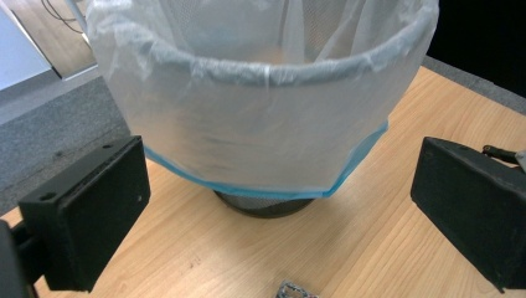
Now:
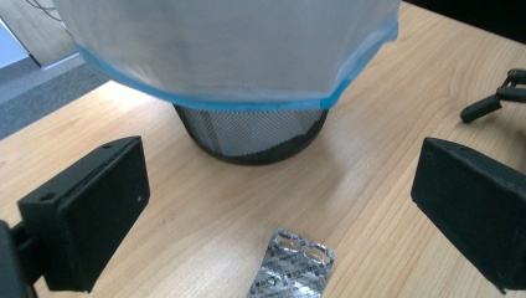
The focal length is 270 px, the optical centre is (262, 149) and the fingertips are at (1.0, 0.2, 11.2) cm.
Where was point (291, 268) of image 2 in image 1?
out of view
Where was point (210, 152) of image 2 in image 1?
[229, 204]
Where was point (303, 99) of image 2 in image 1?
[307, 192]
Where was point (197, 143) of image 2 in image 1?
[219, 196]
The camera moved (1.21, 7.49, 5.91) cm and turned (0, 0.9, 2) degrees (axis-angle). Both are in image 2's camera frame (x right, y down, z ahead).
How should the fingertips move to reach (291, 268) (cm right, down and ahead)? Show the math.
Match in image 1: out of view, so can't triangulate
Estimated depth: about 23.8 cm
Right of the camera = (x - centre x) * depth / focal length = (291 - 262) * 23.8 / 270 = 2.6 cm
Down from the camera = (y - centre y) * depth / focal length = (268 - 149) * 23.8 / 270 = 10.5 cm
From the fingertips = (right, down, depth) - fingertips = (2.6, 10.5, 23.8) - (1.0, 0.2, 11.2) = (1.6, 10.3, 12.6) cm
Would the fingertips close on that exact spot? no
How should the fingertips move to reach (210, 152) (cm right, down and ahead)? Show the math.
Match in image 1: (229, 204)
Lens distortion: small
Without the rotation = (229, 204) rotated by (0, -0.9, -2) degrees = (227, 205)
Shift in y = 205 - 152 = 53 px
Pixels from centre = 205 - 149 = 56 px
Depth = (focal length * move down - pixels from centre * move ahead) / shift = (270 * 7.49 - 56 * 5.91) / 53 = (2022.3 - 330.96) / 53 = 1691.34 / 53 = 31.9 cm
Right of the camera = (x - centre x) * depth / focal length = (210 - 262) * 31.9 / 270 = -6.1 cm
Down from the camera = (y - centre y) * depth / focal length = (152 - 149) * 31.9 / 270 = 0.4 cm
From the fingertips = (right, down, depth) - fingertips = (-6.1, 0.4, 31.9) - (1.0, 0.2, 11.2) = (-7.1, 0.2, 20.7) cm
Would the fingertips close on that exact spot? no
